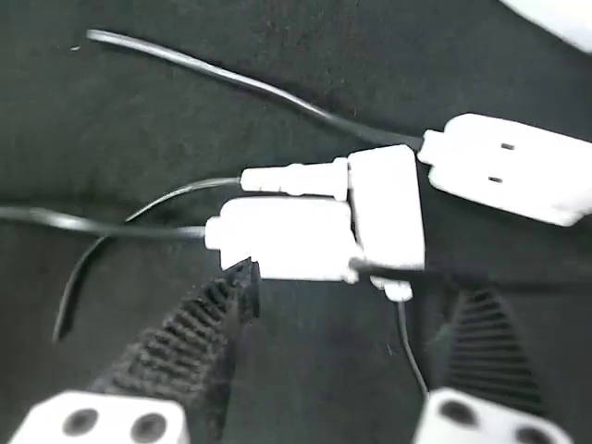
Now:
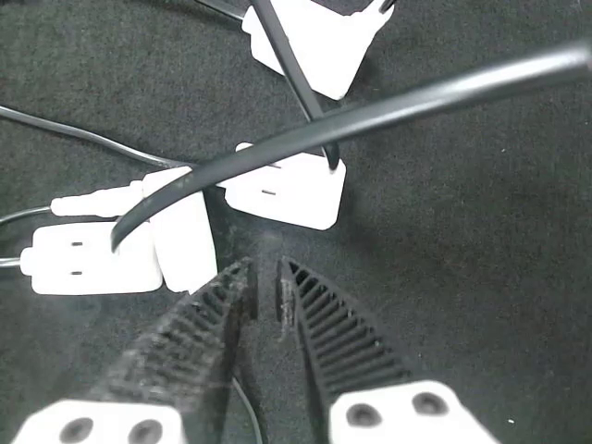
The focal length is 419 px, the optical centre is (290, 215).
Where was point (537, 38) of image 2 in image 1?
out of view
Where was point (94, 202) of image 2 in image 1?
[288, 176]
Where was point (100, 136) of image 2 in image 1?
[283, 91]
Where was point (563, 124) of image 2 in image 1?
out of view
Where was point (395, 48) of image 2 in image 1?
out of view
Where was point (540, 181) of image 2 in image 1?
out of view
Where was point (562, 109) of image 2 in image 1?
out of view
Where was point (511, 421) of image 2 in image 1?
out of view
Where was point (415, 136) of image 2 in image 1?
out of view
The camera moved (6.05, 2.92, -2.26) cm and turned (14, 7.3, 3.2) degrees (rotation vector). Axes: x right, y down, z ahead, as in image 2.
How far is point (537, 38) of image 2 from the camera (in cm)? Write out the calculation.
In image 1: out of view, so can't triangulate
Depth ≈ 20.0 cm
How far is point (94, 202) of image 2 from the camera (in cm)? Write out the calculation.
In image 1: (288, 176)
Lens distortion: small
Corrected for the turn = (288, 176) rotated by (-14, -7.3, -3.2) degrees = (235, 281)
Parallax in x = 235 − 94 = 141 px
Pixels from centre = 235 − 290 = -55 px
Depth = (focal length × move right − pixels from centre × move ahead) / parallax = (419 × 6.05 − (-55) × (-2.26)) / 141 = (2534.95 − 124.3) / 141 = 2410.65 / 141 = 17.1 cm
